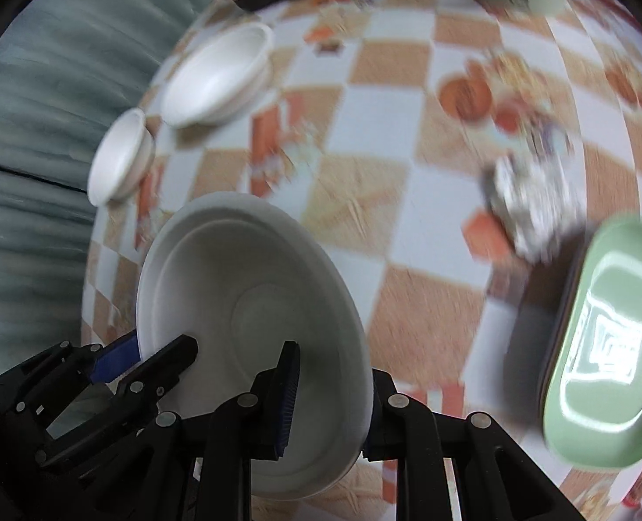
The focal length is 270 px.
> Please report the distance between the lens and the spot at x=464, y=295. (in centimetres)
Maybe 13.7 cm.
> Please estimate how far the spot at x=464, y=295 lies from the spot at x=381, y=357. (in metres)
The distance is about 0.061 m.
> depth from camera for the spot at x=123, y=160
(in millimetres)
The camera is 291 mm from the spot at x=123, y=160.
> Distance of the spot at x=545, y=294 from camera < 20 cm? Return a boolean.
True
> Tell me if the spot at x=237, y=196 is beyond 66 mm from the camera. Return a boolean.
True
